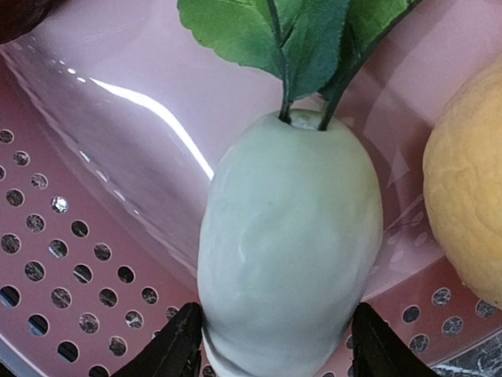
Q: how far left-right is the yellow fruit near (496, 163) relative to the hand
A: 1.8 in to the right.
